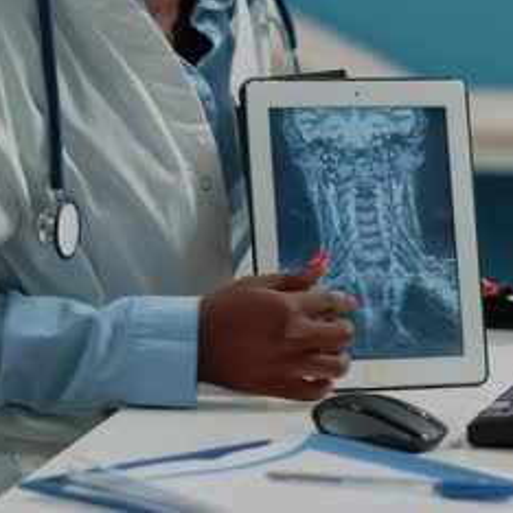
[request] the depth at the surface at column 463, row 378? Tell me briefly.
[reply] Maybe 2.07 meters.
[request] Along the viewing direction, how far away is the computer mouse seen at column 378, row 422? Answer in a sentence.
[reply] That's 1.88 meters.
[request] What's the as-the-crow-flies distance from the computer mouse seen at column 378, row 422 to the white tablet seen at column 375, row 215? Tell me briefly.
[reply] approx 0.25 meters
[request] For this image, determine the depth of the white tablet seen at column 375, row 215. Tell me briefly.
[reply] Looks like 2.09 meters.
